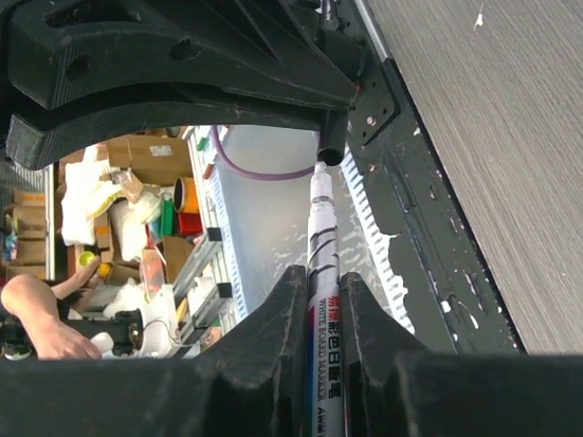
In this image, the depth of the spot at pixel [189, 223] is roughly 304 centimetres.
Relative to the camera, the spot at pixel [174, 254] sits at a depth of 295 centimetres.
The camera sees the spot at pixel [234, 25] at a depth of 16 centimetres.
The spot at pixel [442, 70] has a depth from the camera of 44 centimetres.
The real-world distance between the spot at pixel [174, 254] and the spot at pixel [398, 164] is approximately 262 centimetres.
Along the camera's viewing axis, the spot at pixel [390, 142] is 50 centimetres out.
